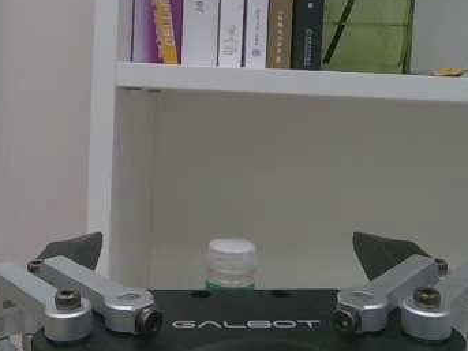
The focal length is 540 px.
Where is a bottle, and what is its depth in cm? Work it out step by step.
Pixel: (231, 258)
Edges: (206, 264), (255, 264)
Apparent size = 255 - 206 = 49 px
Actual size ≈ 4.1 cm
Distance = focal length × actual size / apparent size = 540 × 4.1 / 49 = 45.2 cm
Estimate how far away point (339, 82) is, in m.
0.40
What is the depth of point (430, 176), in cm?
63.1
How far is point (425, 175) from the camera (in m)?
0.63
